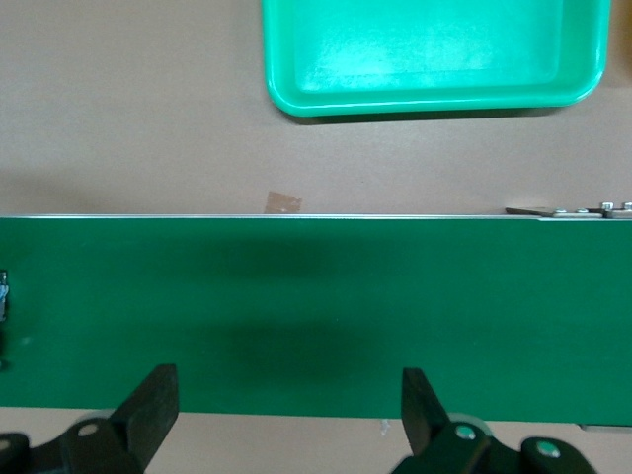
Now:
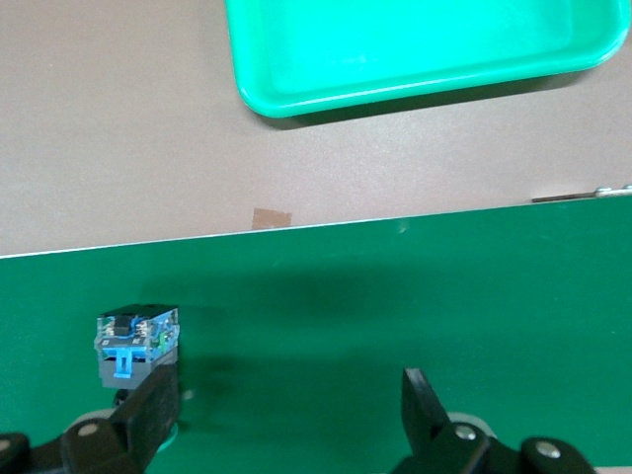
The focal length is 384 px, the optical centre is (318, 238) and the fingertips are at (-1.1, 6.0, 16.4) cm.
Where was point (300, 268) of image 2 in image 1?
[312, 251]
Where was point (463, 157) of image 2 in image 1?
[453, 166]
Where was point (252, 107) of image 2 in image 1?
[277, 104]
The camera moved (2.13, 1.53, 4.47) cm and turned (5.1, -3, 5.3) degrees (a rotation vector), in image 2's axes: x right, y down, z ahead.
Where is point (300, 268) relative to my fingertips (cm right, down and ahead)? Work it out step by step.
In image 1: (312, 251)
Lens distortion: small
Without the rotation = (312, 251) rotated by (-5.1, 3, -5.3) degrees = (335, 285)
Disparity in x = 335 - 300 = 35 px
Pixels from centre = 335 - 318 = 17 px
Depth = (focal length * move right - pixels from centre * move ahead) / disparity = (384 * 2.13 - 17 * 4.47) / 35 = (817.92 - 75.99) / 35 = 741.93 / 35 = 21.2 cm
Right of the camera = (x - centre x) * depth / focal length = (300 - 318) * 21.2 / 384 = -1.0 cm
Down from the camera = (y - centre y) * depth / focal length = (268 - 238) * 21.2 / 384 = 1.7 cm
From the fingertips = (right, down, depth) - fingertips = (-1.0, 1.7, 21.2) - (-1.1, 6.0, 16.4) = (0.1, -4.3, 4.8) cm
Would closing now pinch that exact spot? no
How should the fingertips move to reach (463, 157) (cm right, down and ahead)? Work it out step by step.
In image 1: (453, 166)
Lens distortion: small
Without the rotation = (453, 166) rotated by (-5.1, 3, -5.3) degrees = (468, 187)
Disparity in y = 187 - 157 = 30 px
Pixels from centre = 187 - 238 = -51 px
Depth = (focal length * move down - pixels from centre * move ahead) / disparity = (384 * 1.53 - (-51) * 4.47) / 30 = (587.52 - (-227.97)) / 30 = 815.49 / 30 = 27.2 cm
Right of the camera = (x - centre x) * depth / focal length = (463 - 318) * 27.2 / 384 = 10.3 cm
Down from the camera = (y - centre y) * depth / focal length = (157 - 238) * 27.2 / 384 = -5.7 cm
From the fingertips = (right, down, depth) - fingertips = (10.3, -5.7, 27.2) - (-1.1, 6.0, 16.4) = (11.4, -11.7, 10.8) cm
Would closing now pinch that exact spot? no
